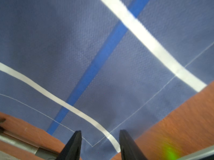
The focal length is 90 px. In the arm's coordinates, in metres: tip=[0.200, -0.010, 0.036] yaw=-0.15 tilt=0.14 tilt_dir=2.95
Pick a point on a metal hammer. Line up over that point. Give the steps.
Metal hammer: at (9, 138)
Where the gripper would land: (104, 114)
Gap right in the picture ≈ -0.163 m
Gap up in the picture ≈ -0.065 m
Picture right, in the arm's axes = (cos(yaw), sin(yaw)) = (cos(-0.15), sin(-0.15)) = (0.989, -0.149)
Picture up, in the arm's axes = (-sin(yaw), cos(yaw)) = (0.149, 0.989)
Move = gap right × picture right + gap up × picture up = -0.163 × (0.989, -0.149) + (-0.065) × (0.149, 0.989) = (-0.171, -0.040) m
Target = tip + move = (0.200, -0.010) + (-0.171, -0.040) = (0.029, -0.050) m
Length of the move = √((-0.171)² + (-0.040)²) = 0.176 m
Lined up to begin with (within 0.02 m)? 0.176 ≥ 0.02, so no
